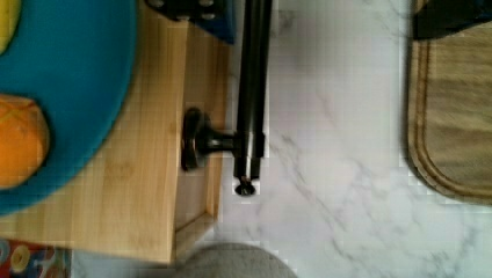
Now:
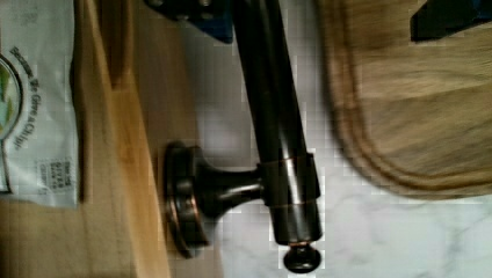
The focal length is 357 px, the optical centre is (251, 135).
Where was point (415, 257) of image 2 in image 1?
[439, 239]
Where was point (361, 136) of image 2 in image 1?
[421, 145]
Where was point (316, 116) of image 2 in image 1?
[390, 125]
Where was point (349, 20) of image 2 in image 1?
[431, 65]
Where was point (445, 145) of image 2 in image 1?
[478, 165]
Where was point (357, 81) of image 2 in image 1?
[427, 107]
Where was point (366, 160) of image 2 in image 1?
[420, 162]
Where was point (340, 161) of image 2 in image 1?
[402, 160]
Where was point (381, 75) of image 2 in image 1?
[444, 107]
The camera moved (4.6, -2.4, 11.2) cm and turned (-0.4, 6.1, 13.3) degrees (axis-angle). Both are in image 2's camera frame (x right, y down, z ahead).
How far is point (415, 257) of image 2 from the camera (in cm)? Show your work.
Match in image 1: (439, 239)
Lens distortion: small
Corrected for the turn = (439, 239) rotated by (0.4, -6.1, -13.3) degrees = (410, 192)
Shift in y = 192 - 257 = -65 px
Pixels from centre = 192 - 135 = 57 px
Depth = (focal length × move down - pixels from centre × move ahead) / shift = (357 × (-2.4) - 57 × 11.2) / (-65) = (-856.8 - 638.4) / (-65) = -1495.2 / (-65) = 23.0 cm
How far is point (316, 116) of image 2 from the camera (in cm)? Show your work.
Match in image 1: (390, 125)
Lens distortion: small
Corrected for the turn = (390, 125) rotated by (0.4, -6.1, -13.3) degrees = (342, 97)
Shift in x = 342 - 316 = 26 px
Pixels from centre = 342 - 251 = 91 px
Depth = (focal length × move right - pixels from centre × move ahead) / shift = (357 × 4.6 - 91 × 11.2) / 26 = (1642.2 - 1019.2) / 26 = 623 / 26 = 24.0 cm
